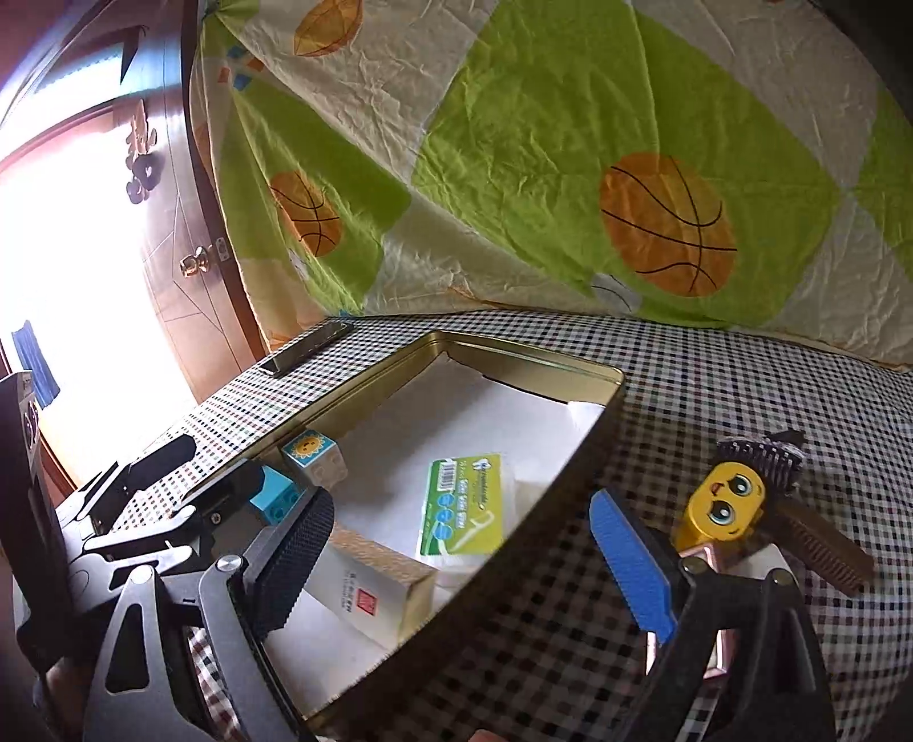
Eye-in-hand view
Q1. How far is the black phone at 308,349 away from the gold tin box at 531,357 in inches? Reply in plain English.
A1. Straight-line distance, the black phone at 308,349 to the gold tin box at 531,357: 14.1 inches.

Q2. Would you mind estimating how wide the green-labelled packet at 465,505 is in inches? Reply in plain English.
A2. The true width of the green-labelled packet at 465,505 is 1.7 inches.

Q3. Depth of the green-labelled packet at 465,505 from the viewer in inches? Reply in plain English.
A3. The green-labelled packet at 465,505 appears at a camera distance of 7.1 inches.

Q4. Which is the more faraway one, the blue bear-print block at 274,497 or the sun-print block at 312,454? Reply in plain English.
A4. Of the two, the blue bear-print block at 274,497 and the sun-print block at 312,454, the farther is the sun-print block.

